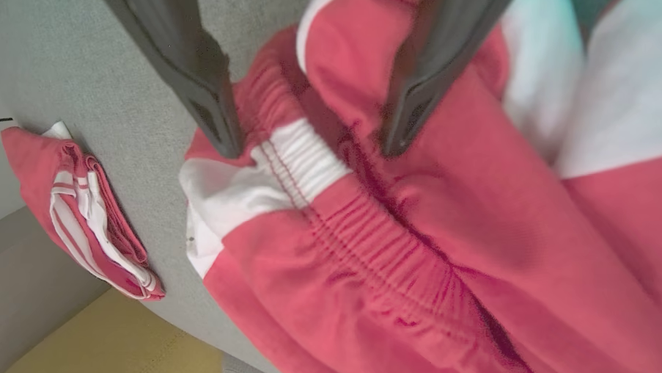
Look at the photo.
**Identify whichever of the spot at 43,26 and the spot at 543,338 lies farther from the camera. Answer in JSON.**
{"value": "spot at 43,26"}

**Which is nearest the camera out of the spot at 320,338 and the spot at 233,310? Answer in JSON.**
{"value": "spot at 320,338"}

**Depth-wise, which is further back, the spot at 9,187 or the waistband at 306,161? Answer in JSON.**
{"value": "spot at 9,187"}

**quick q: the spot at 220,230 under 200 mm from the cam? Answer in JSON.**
{"value": true}

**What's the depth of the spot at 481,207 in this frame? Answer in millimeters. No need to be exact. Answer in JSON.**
{"value_mm": 93}

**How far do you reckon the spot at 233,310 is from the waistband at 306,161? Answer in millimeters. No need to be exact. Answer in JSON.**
{"value_mm": 99}

